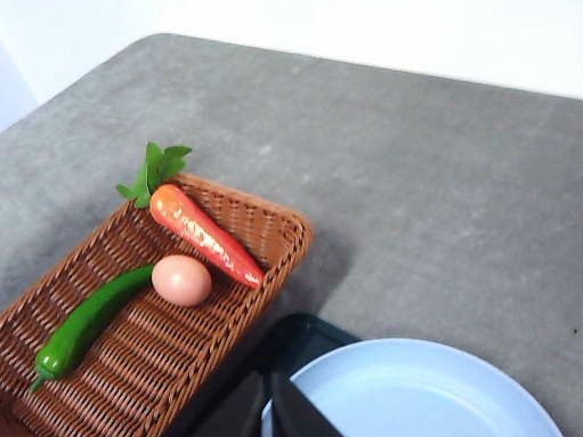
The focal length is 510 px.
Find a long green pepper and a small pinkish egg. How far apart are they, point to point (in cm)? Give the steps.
Long green pepper: at (64, 350), depth ≈ 41.9 cm
Small pinkish egg: at (180, 278), depth ≈ 43.5 cm
Difference across the image ≈ 10.8 cm
Depth difference = 43.5 − 41.9 = 1.6 cm
Straight-line distance = √(difference across the image² + depth difference²) = √(10.8² + 1.6²) = 10.9 cm
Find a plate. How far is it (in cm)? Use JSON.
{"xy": [436, 418], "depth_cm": 34.9}
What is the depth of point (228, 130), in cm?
66.2
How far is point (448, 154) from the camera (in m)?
0.54
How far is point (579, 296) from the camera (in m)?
0.40
